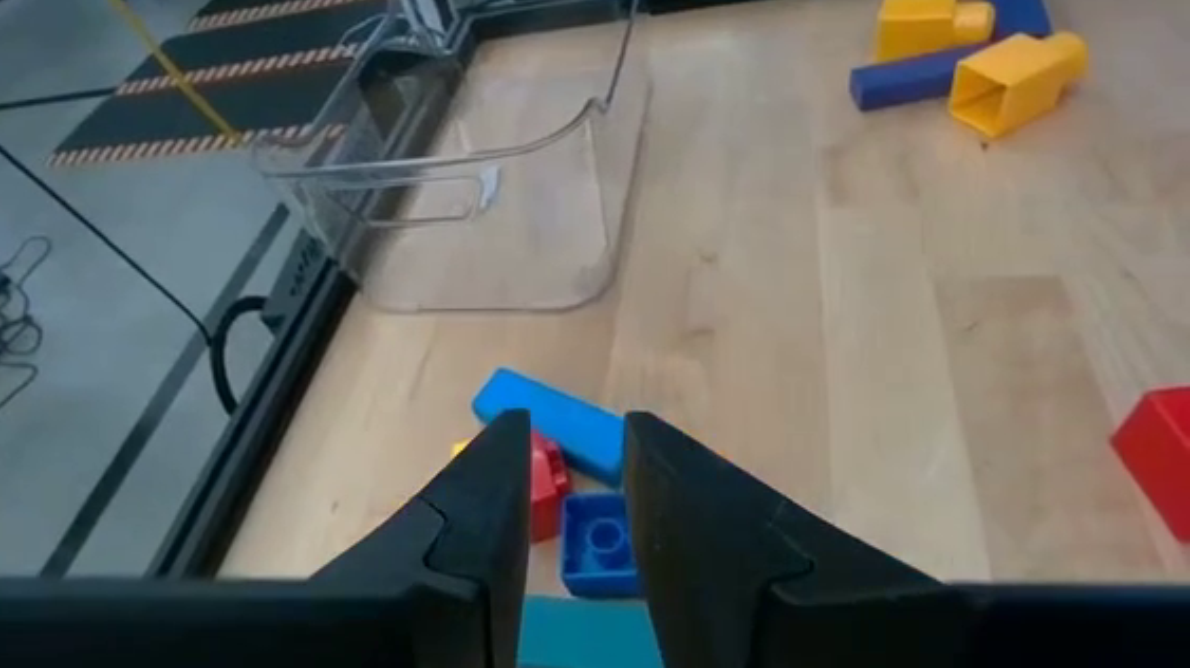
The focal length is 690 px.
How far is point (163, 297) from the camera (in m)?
1.945
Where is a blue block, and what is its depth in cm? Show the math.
Position in the image: (601, 576)
Opposite edges: (600, 493), (600, 597)
Span in pixels = 597 - 493 = 104 px
Physical span ~ 3.7 cm
Distance = focal length * physical span / span in pixels = 690 * 3.7 / 104 = 24.5 cm
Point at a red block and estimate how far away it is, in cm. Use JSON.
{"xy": [1150, 440], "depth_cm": 22.1}
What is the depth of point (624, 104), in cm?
40.9
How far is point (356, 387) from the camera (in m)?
0.355
